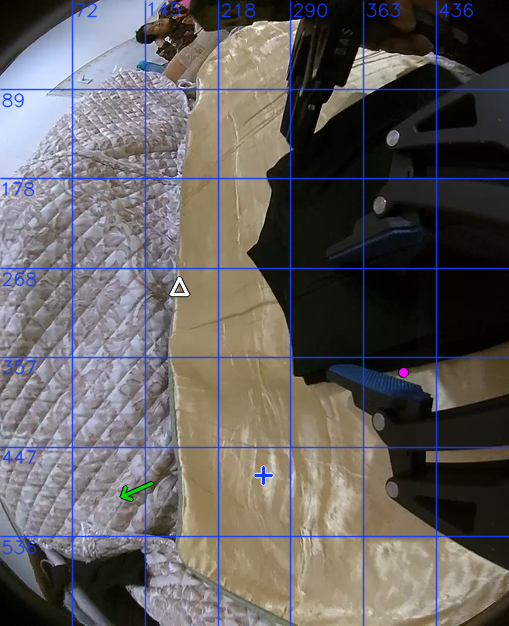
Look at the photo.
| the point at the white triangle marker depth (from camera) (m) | 0.373 |
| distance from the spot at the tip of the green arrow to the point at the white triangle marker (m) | 0.382 |
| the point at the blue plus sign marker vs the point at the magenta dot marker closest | point at the magenta dot marker |
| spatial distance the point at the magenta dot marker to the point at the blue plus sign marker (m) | 0.172 |
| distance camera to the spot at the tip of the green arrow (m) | 0.263 |
